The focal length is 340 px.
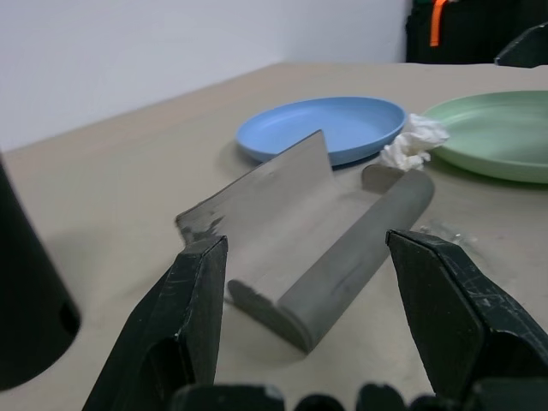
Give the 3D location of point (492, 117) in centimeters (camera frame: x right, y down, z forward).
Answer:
(23.9, -9.9, 36.4)

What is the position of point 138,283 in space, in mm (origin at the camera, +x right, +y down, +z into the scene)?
(-88, 49, 221)

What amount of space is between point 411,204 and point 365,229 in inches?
1.76

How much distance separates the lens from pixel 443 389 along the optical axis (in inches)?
2.85

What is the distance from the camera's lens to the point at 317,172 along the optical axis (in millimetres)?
278

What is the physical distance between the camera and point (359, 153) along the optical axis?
0.31 metres

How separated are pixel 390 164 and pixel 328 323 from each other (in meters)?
0.17

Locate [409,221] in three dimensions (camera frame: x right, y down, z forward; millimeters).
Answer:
(86, 8, 214)

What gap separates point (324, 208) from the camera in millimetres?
260

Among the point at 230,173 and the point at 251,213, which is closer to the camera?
the point at 251,213

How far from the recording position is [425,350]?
80 mm

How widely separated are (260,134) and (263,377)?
0.30 m

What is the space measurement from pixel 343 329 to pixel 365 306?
0.062ft

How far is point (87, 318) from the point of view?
20.3 cm

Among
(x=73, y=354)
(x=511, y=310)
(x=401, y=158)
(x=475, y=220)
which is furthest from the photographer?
(x=401, y=158)

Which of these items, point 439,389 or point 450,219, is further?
point 450,219

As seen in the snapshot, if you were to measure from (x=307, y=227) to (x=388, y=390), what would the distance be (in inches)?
7.54

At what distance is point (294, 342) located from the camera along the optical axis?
0.540ft

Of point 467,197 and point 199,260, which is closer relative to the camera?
point 199,260

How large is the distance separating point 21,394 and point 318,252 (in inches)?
6.89

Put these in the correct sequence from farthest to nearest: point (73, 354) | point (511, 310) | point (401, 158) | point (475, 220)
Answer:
point (401, 158), point (475, 220), point (73, 354), point (511, 310)

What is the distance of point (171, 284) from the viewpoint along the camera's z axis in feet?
0.23

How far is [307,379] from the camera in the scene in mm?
151
